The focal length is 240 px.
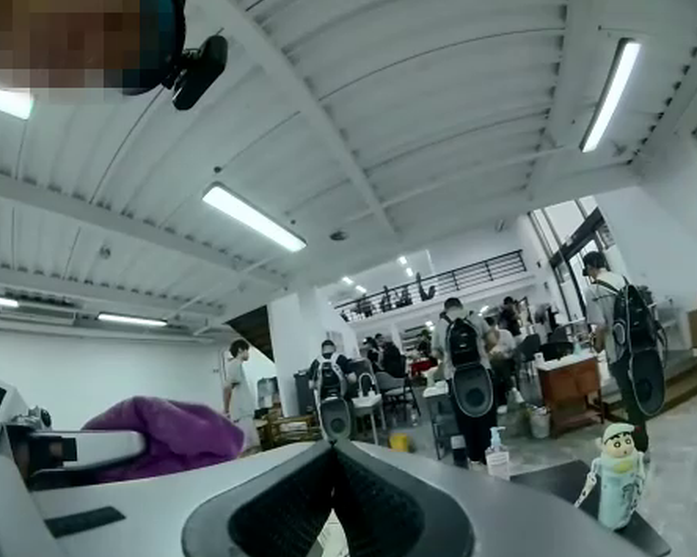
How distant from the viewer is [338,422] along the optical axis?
84.77 inches

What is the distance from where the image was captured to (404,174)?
2314 mm

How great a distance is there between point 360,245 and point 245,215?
1835mm

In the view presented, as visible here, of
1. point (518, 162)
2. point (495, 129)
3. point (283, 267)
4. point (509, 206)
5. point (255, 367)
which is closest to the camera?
point (495, 129)

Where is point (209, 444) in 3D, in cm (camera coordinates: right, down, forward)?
(-12.8, 14.7, 16.1)

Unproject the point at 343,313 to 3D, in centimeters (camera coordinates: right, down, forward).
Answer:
(-9.9, 63.5, 436.5)

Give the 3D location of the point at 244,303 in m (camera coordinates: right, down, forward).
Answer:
(-1.906, 0.417, 4.097)

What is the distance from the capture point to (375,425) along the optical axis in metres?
2.721

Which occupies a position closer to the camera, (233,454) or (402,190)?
(233,454)

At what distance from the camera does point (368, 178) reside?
2.261 metres

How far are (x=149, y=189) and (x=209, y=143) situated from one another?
2.234ft

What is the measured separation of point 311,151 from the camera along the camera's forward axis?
1.833m

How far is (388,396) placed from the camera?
3.235 meters

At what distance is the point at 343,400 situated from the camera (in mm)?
2204

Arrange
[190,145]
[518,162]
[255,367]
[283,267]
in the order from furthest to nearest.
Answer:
1. [255,367]
2. [283,267]
3. [518,162]
4. [190,145]

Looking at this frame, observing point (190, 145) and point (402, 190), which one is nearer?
point (190, 145)

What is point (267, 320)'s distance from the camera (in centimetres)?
432.7

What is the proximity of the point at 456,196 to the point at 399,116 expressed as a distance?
141.5cm

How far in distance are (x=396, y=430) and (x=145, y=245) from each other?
3774 mm

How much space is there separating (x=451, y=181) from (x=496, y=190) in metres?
0.971

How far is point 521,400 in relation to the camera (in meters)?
2.106

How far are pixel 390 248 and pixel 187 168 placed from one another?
245.9 centimetres

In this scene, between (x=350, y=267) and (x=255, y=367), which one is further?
(x=255, y=367)
